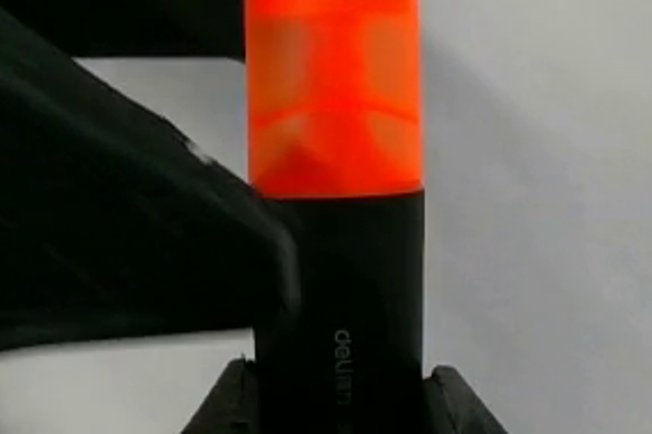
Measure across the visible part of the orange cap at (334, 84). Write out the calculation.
Real size ≈ 2.5 cm
Edge pixels: (249, 87), (419, 83)
Size in pixels = sqrt((419 - 249)^2 + (87 - 83)^2) = 170 px
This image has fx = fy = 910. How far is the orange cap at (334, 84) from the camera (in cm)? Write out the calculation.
Distance = focal length * real size / size in pixels = 910 * 2.5 / 170 = 13.4 cm
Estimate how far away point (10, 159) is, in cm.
8.6
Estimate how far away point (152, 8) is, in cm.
16.2
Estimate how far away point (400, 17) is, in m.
0.13
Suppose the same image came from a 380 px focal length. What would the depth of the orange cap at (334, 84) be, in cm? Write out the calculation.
Distance = focal length * real size / size in pixels = 380 * 2.5 / 170 = 5.6 cm
